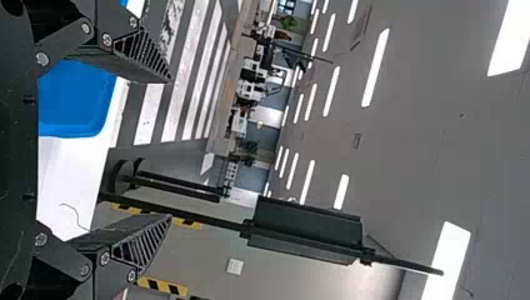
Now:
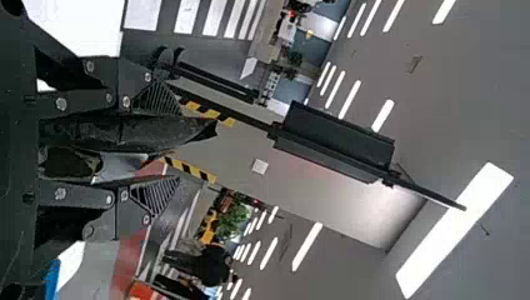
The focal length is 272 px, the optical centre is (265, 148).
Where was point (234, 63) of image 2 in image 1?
[193, 160]
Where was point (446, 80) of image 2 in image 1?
[387, 152]
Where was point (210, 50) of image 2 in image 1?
[169, 154]
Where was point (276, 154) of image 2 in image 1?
[250, 251]
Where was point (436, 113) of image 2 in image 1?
[388, 181]
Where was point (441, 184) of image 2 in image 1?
[413, 249]
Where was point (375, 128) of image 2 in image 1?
[338, 204]
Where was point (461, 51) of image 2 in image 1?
[391, 127]
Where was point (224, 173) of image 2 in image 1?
[196, 281]
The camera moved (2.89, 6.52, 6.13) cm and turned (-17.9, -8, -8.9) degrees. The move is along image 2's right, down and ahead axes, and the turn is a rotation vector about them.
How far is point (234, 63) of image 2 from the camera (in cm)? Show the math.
In image 1: (193, 160)
Lens distortion: small
Corrected for the turn = (193, 160) rotated by (17.9, 8, 8.9) degrees = (236, 66)
Disparity in y = 66 - 63 = 3 px, too small to triangulate
Depth: about 494.2 cm
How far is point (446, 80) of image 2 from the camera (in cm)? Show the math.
In image 1: (387, 152)
Lens distortion: small
Corrected for the turn = (387, 152) rotated by (17.9, 8, 8.9) degrees = (446, 86)
Disparity in y = 86 - 80 = 6 px, too small to triangulate
Depth: about 284.1 cm
